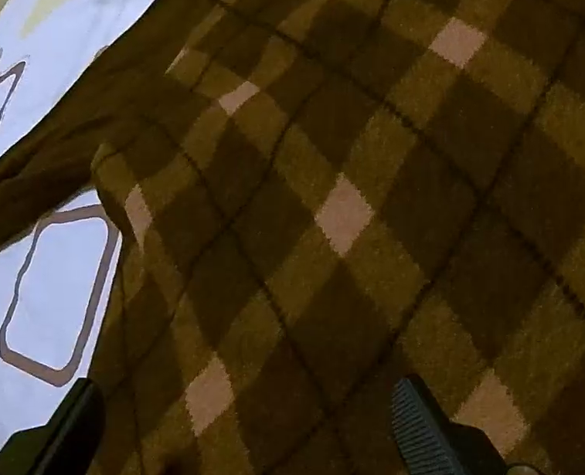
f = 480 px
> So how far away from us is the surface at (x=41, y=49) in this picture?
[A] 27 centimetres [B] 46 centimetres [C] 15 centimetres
[B] 46 centimetres
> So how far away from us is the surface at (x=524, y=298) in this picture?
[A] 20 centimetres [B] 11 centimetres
[B] 11 centimetres
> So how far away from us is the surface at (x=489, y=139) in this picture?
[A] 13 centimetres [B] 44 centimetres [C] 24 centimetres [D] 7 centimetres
[A] 13 centimetres
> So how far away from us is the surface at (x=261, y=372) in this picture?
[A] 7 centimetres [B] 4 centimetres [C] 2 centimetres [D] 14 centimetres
[D] 14 centimetres
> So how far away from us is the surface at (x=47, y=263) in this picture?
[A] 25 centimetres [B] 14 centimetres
[A] 25 centimetres
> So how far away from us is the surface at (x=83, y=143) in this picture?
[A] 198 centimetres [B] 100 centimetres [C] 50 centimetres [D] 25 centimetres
[D] 25 centimetres
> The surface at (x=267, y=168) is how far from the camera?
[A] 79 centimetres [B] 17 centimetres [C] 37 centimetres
[B] 17 centimetres
